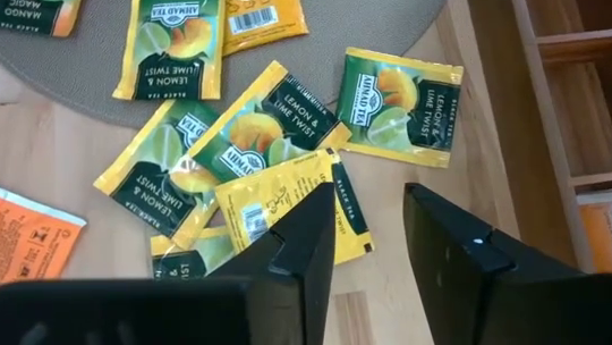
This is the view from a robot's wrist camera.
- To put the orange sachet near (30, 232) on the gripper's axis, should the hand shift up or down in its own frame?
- Down.
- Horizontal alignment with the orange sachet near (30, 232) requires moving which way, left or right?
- Left.
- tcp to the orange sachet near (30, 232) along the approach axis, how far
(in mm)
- Around 80 millimetres.
